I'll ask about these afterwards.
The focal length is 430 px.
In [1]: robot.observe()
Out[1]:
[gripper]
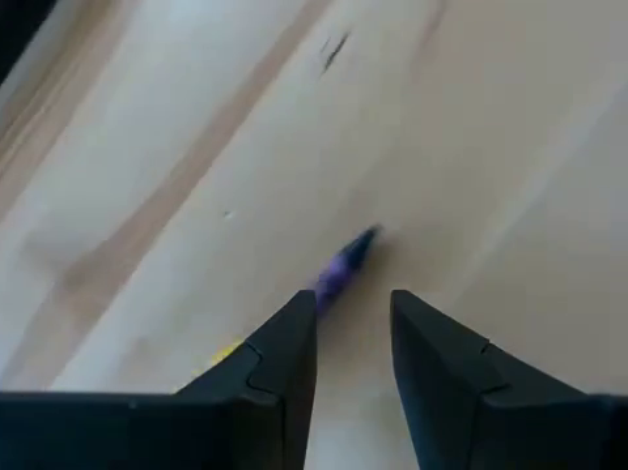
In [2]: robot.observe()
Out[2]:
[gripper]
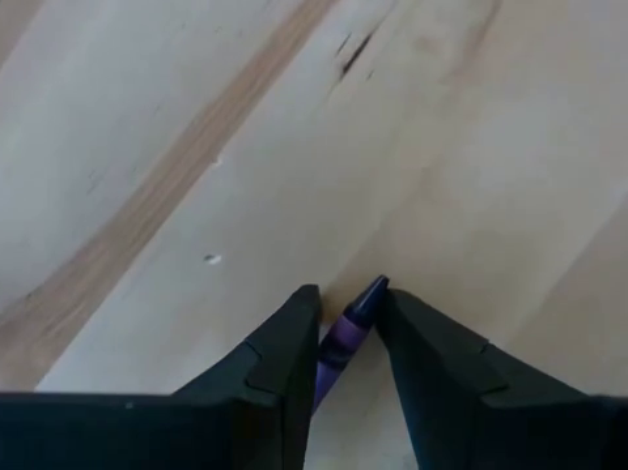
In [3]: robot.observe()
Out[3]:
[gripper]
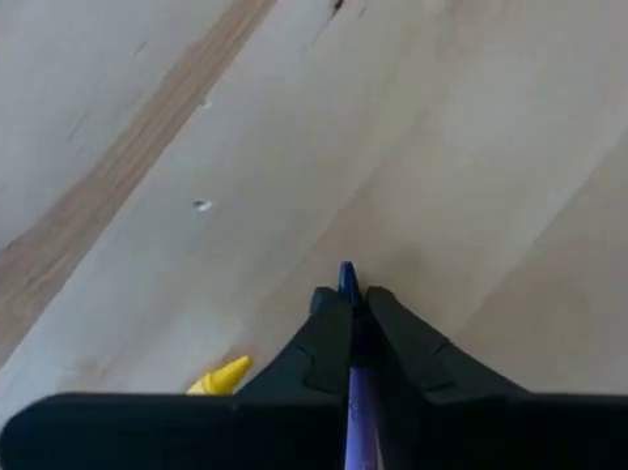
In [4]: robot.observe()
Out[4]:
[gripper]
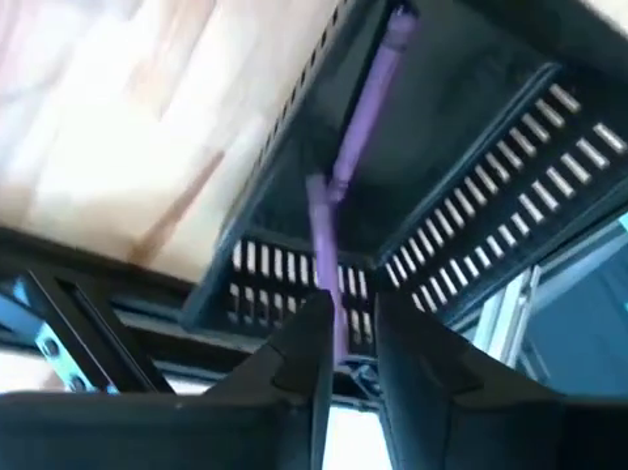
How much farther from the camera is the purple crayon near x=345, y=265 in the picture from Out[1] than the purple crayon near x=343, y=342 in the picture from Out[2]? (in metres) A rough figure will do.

0.04 m

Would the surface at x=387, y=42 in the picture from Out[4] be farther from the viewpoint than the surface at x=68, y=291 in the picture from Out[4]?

No

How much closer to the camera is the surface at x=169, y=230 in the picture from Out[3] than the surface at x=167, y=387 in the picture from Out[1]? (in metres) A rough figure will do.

0.05 m

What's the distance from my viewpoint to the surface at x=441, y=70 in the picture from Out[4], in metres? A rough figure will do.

~0.16 m

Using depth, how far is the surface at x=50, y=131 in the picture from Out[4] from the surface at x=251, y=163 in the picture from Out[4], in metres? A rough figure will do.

~0.07 m

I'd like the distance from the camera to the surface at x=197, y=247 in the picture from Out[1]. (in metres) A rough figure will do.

~0.14 m

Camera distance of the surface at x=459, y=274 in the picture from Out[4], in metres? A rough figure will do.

~0.19 m

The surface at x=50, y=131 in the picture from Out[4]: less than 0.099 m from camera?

No

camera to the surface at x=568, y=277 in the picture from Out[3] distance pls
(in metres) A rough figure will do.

~0.09 m

